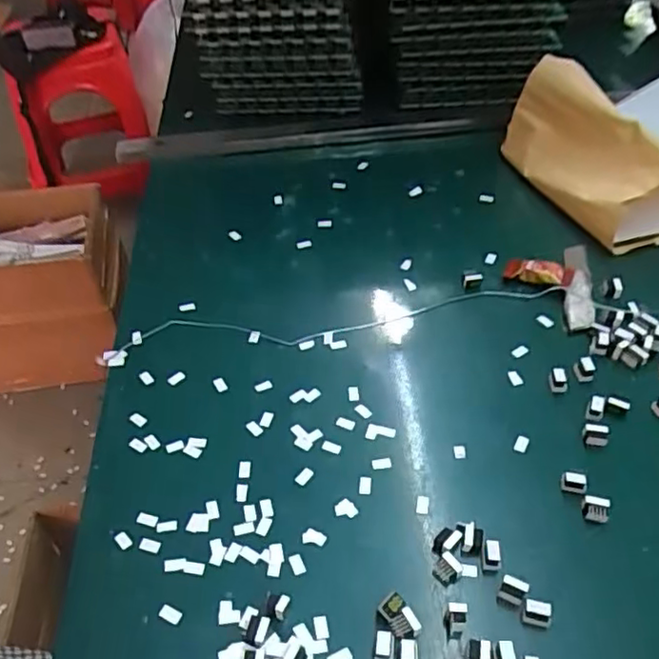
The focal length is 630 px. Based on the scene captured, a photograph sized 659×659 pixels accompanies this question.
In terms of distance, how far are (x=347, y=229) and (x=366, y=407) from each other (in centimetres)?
20.2

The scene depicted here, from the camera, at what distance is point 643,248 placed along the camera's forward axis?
20.77 inches

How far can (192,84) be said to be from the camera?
2.136ft

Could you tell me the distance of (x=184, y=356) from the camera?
0.440 meters

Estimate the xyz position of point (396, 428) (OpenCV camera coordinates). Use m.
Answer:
(0.042, 0.063, 0.397)

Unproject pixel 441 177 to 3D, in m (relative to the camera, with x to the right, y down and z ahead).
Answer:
(0.102, -0.138, 0.609)

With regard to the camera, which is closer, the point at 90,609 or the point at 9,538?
the point at 90,609

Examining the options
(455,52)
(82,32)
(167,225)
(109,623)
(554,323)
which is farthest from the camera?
(82,32)

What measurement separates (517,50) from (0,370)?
1.119 metres

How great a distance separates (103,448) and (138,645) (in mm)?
131

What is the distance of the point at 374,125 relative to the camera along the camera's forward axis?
2.121ft

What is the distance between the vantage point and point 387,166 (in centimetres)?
63.3

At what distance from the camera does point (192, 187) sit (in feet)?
1.918

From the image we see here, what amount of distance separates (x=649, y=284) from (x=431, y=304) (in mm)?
157

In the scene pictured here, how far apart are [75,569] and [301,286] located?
27.0 centimetres

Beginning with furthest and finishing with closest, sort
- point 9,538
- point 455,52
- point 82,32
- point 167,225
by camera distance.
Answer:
point 82,32
point 9,538
point 455,52
point 167,225

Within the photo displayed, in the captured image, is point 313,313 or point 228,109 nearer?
point 313,313

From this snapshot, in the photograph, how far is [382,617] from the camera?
1.003 feet

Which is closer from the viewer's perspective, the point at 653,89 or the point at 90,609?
the point at 90,609

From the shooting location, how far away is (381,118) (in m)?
0.649

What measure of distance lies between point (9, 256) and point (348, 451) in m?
1.063

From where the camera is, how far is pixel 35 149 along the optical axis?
151.1 cm

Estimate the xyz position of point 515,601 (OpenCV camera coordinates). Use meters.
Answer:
(0.095, 0.140, 0.316)
